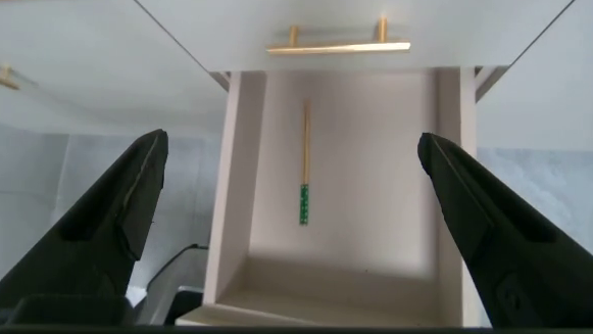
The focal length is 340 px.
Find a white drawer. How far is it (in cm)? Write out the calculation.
Location: (471, 12)
Edges: (160, 22), (555, 15)
Apparent size = √((555 - 160)² + (22 - 15)²) = 395 px
Physical size ≈ 40.1 cm
Depth = focal length · physical size / apparent size = 340 · 40.1 / 395 = 34.5 cm
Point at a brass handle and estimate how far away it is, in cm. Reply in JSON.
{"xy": [382, 46], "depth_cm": 34.3}
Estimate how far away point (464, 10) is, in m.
0.322
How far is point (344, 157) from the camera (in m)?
0.592
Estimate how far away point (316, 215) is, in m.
0.587
